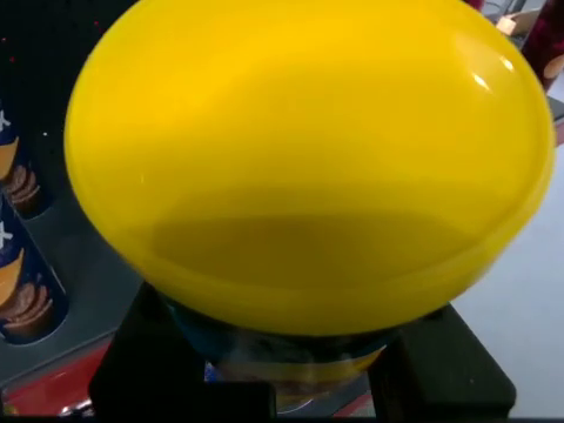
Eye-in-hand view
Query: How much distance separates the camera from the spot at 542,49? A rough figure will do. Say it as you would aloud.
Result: Six hundred two millimetres
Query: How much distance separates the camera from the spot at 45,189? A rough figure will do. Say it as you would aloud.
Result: Four hundred nineteen millimetres
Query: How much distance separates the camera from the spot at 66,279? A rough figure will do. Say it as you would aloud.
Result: Three hundred sixty-one millimetres
